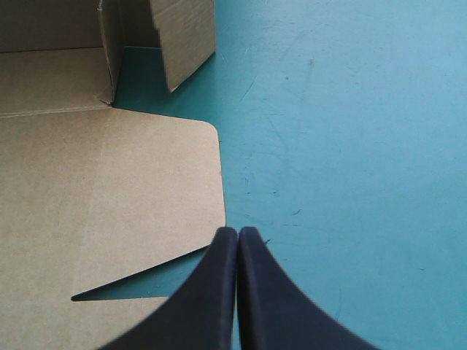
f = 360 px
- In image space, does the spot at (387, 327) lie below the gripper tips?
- yes
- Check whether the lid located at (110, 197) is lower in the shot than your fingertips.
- no
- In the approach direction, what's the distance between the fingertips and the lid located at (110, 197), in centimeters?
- around 14.5 cm
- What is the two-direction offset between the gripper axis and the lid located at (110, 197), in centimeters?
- 9.5 cm to the left, 5.3 cm down
